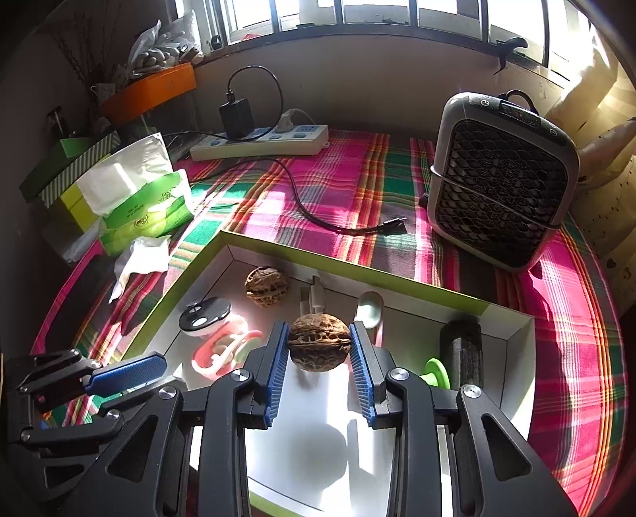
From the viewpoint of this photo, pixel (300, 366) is 4.4 inches away.
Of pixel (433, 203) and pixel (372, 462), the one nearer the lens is pixel (372, 462).
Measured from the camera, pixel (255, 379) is 3.0 inches away.
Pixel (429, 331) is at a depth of 5.8 inches.
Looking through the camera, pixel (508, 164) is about 4.5 inches away.
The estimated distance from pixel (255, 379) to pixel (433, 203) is 7.1 inches.
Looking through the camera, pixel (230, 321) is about 6.0 inches away.
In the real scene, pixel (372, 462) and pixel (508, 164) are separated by 8.0 inches, point to point.
